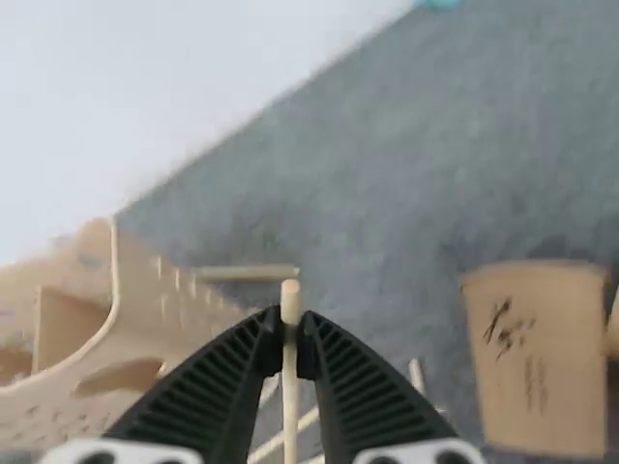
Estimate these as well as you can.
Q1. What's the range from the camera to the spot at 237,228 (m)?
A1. I'd say 0.391 metres.

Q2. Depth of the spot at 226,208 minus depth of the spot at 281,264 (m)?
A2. The spot at 226,208 sits 0.053 metres further back.

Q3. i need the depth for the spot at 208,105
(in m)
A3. 0.478 metres from the camera.

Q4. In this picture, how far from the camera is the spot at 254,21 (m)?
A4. Looks like 0.440 metres.

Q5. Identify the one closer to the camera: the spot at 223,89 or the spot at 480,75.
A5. The nearer one is the spot at 480,75.

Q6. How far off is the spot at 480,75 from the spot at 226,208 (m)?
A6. Best guess: 0.247 metres.

